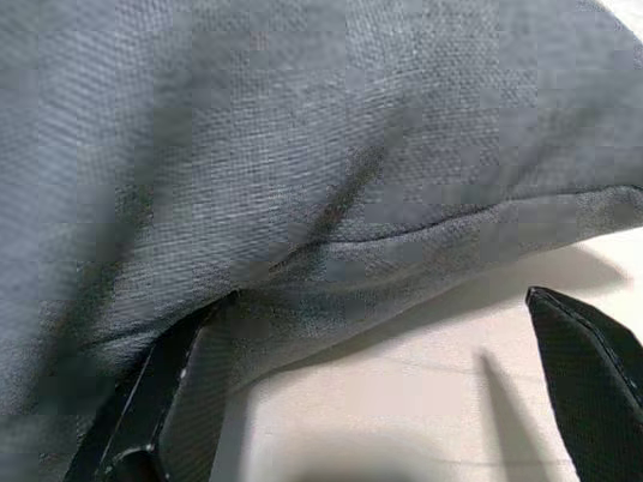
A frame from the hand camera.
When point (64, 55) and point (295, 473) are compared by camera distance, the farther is point (295, 473).
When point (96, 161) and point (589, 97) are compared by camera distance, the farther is point (589, 97).
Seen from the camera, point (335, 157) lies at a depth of 0.07 m.
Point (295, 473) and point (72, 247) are 0.09 m apart.
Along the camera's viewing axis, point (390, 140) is 0.08 m out.
